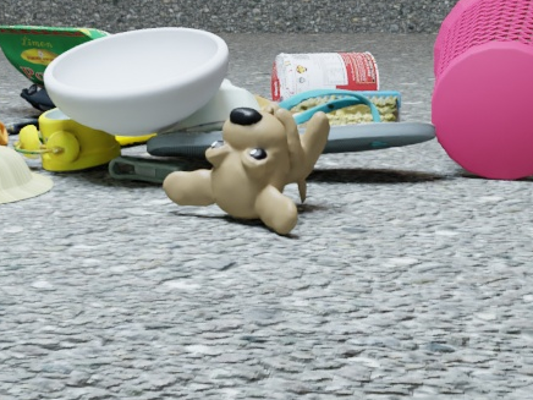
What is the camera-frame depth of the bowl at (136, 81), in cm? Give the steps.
Edges: (44, 86), (227, 67)
True span across the view ≈ 17.5 cm
Span in pixels = √((227 - 44)² + (86 - 67)²) = 184 px
Focal length ≈ 1120 px
Depth = focal length · true span / span in pixels = 1120 · 17.5 / 184 = 106.5 cm
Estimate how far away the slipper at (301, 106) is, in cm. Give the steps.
Edges: (148, 141), (434, 130)
True span across the view ≈ 27.1 cm
Span in pixels = √((434 - 148)² + (141 - 130)²) = 286 px
Depth = focal length · true span / span in pixels = 1120 · 27.1 / 286 = 106.1 cm
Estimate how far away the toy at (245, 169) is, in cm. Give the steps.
Edges: (163, 180), (297, 220)
True span across the view ≈ 11.3 cm
Span in pixels = √((297 - 163)² + (220 - 180)²) = 140 px
Depth = focal length · true span / span in pixels = 1120 · 11.3 / 140 = 90.4 cm
